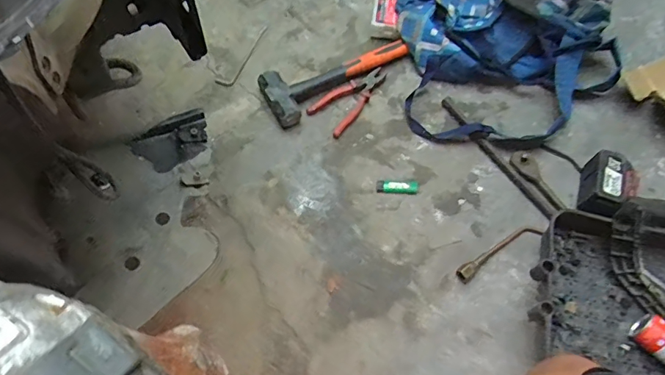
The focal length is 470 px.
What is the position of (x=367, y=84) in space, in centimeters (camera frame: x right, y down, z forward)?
(7.6, -22.6, 103.5)

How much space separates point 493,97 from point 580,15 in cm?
33.1

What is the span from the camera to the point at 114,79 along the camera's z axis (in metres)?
0.726

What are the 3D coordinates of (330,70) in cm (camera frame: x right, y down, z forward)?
(-0.4, -26.1, 105.3)

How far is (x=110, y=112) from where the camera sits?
97.2cm

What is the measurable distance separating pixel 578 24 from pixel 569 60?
10.0 cm

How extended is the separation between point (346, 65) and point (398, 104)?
151 mm

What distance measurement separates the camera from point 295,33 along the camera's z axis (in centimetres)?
109.4

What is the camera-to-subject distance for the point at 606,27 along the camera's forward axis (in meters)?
1.183

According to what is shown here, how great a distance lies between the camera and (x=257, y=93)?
3.328ft

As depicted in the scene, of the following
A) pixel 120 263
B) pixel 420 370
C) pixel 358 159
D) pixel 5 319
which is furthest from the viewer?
pixel 358 159

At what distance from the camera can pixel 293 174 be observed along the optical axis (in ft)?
3.091

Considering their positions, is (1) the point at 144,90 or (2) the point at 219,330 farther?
(1) the point at 144,90

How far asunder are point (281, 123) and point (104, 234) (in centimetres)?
44.7

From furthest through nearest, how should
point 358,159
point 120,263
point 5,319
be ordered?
point 358,159 > point 120,263 > point 5,319

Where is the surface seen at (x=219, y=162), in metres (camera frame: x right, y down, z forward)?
(-0.227, -0.051, 0.952)

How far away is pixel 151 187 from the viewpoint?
67.7cm

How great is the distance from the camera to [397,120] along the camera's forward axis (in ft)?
3.297

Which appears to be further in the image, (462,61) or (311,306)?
(462,61)

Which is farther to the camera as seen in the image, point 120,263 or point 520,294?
point 520,294

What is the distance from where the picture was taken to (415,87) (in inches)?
40.89

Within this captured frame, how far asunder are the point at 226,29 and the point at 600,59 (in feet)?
3.021

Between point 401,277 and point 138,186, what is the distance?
0.478m
